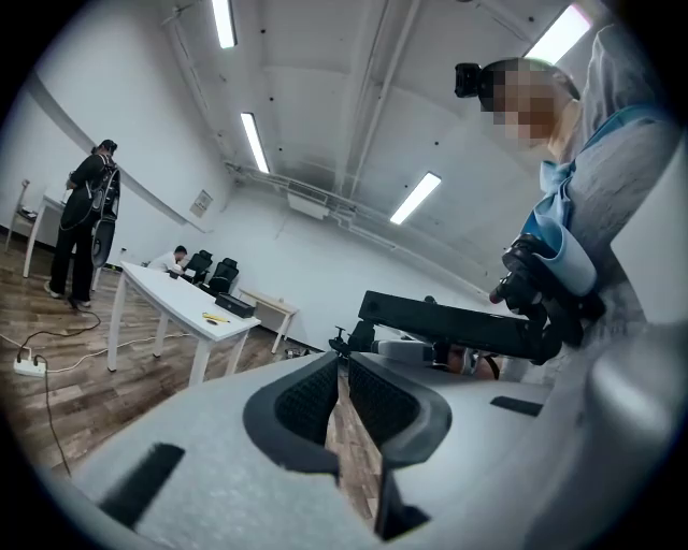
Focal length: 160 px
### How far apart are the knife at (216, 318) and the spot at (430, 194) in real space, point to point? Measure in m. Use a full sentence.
A string stretched from the knife at (216, 318) to the spot at (430, 194) would measure 3.65 metres.

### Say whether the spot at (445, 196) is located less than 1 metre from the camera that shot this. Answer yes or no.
No

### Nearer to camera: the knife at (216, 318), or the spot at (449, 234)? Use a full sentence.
Out of the knife at (216, 318) and the spot at (449, 234), closest to the camera is the knife at (216, 318).

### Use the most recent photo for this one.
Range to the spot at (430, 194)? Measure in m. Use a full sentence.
The depth of the spot at (430, 194) is 2.82 metres.

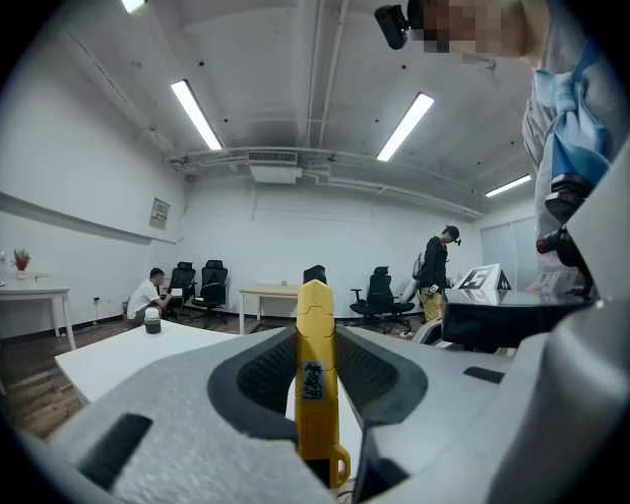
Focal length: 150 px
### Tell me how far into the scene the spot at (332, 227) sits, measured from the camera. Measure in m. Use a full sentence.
In this image, the depth of the spot at (332, 227) is roughly 3.20 metres.

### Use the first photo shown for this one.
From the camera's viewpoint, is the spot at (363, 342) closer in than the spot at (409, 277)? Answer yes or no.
Yes

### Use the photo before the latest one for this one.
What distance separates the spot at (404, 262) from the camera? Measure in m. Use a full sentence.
From where the picture was taken, the spot at (404, 262) is about 4.02 metres away.

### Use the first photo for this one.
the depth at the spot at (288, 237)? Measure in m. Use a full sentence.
The distance between the lens and the spot at (288, 237) is 3.67 metres.

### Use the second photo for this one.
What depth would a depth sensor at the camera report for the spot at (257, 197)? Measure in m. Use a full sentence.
The estimated depth of the spot at (257, 197) from the camera is 3.11 metres.

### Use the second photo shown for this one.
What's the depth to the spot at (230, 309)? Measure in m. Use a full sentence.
Seen from the camera, the spot at (230, 309) lies at a depth of 2.83 metres.

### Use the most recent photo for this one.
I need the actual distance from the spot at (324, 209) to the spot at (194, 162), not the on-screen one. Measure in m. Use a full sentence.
The distance separating the spot at (324, 209) and the spot at (194, 162) is roughly 2.87 metres.

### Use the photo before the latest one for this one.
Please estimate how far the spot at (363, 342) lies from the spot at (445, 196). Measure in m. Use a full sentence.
The spot at (363, 342) and the spot at (445, 196) sit about 3.27 metres from each other.

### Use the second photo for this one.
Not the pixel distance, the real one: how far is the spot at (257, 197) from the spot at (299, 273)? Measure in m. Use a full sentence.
The direct distance between the spot at (257, 197) and the spot at (299, 273) works out to 1.86 metres.

